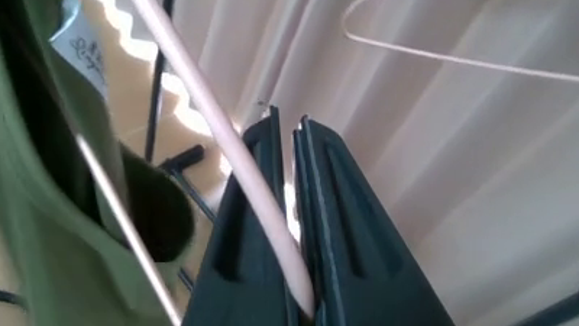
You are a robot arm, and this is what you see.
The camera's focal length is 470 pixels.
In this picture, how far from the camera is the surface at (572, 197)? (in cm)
68.9 cm
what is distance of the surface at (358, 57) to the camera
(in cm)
79.5 cm
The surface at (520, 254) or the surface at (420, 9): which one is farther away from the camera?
the surface at (520, 254)
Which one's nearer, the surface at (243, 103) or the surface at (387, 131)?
the surface at (387, 131)
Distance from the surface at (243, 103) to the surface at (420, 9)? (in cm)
55.2 cm
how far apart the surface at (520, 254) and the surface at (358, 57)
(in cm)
41.4 cm
